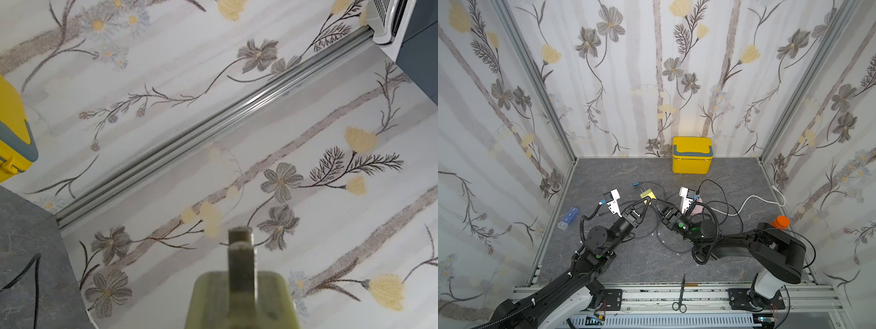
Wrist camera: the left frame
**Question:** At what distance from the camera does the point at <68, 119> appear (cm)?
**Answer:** approx. 76.0 centimeters

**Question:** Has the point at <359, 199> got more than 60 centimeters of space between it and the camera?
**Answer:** yep

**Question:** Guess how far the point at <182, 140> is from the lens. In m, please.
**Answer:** approx. 0.976 meters

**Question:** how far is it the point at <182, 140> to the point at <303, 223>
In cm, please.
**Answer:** approx. 37.8 centimeters

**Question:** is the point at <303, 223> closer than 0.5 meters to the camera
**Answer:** nope

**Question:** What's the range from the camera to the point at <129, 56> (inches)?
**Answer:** approx. 28.5 inches

